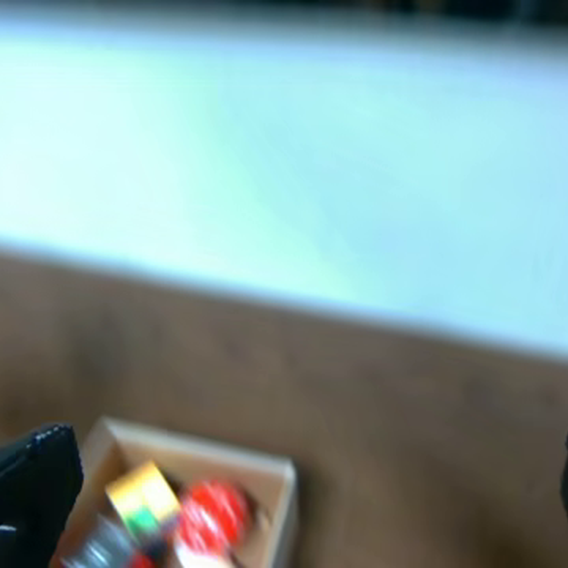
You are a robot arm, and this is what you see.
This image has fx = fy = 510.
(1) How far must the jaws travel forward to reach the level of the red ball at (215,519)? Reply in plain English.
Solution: The red ball at (215,519) lies ahead of the gripper tips, along the gripper axis, by 24.5 cm.
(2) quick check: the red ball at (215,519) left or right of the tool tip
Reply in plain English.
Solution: Aligning the TCP with the red ball at (215,519) requires a shift to the left.
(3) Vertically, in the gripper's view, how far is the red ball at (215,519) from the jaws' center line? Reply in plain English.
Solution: In end-effector coordinates, the vertical delta from the gripper's pointing axis to the red ball at (215,519) is 30.1 cm down.
